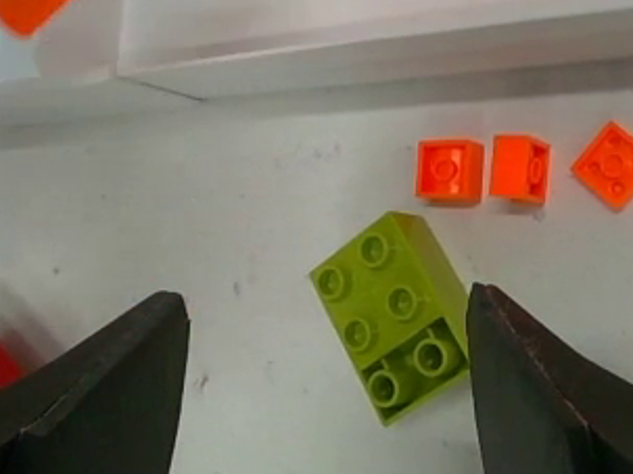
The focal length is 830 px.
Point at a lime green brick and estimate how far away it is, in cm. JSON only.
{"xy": [389, 289], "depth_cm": 21.3}
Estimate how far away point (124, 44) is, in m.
0.306
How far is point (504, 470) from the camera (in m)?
0.114
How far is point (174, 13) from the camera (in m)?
0.293
